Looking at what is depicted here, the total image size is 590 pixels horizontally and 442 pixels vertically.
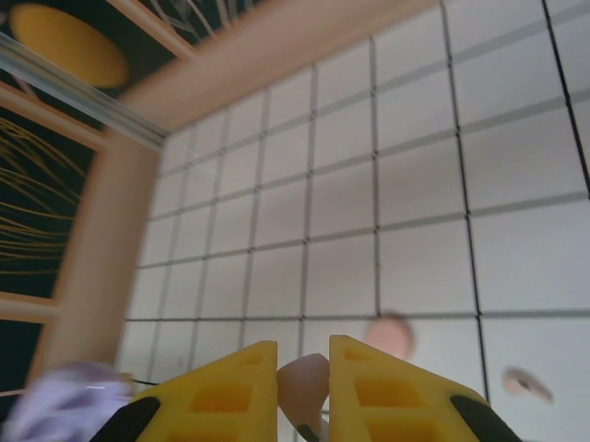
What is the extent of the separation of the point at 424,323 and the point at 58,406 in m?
0.317

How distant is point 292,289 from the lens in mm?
470

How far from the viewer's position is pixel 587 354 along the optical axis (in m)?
0.279

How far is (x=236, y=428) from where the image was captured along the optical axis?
0.056 meters

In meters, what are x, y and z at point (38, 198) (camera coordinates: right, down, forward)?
(-0.468, -0.048, 0.657)

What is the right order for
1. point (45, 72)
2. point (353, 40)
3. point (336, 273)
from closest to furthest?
point (336, 273) → point (353, 40) → point (45, 72)

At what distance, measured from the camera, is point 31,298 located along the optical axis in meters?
0.624

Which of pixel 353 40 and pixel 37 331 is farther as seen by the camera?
pixel 37 331

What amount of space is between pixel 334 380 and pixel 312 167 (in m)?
0.463

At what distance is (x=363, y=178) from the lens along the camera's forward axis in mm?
459

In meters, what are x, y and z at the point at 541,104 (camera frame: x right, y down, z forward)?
(0.245, -0.120, 0.358)

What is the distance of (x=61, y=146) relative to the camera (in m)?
0.702

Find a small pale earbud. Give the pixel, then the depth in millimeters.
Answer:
(305, 381), 90 millimeters

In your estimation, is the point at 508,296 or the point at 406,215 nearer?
the point at 508,296

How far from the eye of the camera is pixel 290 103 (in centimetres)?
59.3

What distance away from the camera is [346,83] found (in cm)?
53.1

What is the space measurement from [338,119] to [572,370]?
0.386m

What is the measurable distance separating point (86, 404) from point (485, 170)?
0.382 m
